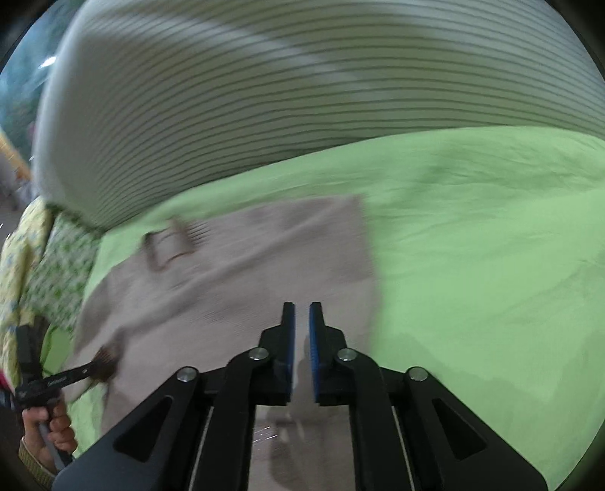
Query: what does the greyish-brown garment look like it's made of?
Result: it looks like it's made of soft fabric.
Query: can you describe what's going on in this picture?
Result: a greyish-brown garment is spread out on a bright green sheet, with a big striped pillow or cushion behind it. dark gripper jaws reach in from the bottom, and on the left a hand is holding another black gripper device near the garment. some patterned fabric shows at the left edge.
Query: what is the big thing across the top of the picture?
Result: it's a pale, puffy pillow or cushion with thin dark stripes.
Query: distance from camera to the green sheet at pixel (492, 264)? Give it in inches. Tell me briefly.
Result: 5.0 in or so.
Query: Estimate how far the sweater at pixel (242, 272) lies from the green sheet at pixel (492, 264) in the physical scene. Give it in inches. Tell me briefly.
Result: Just about 8.4 in.
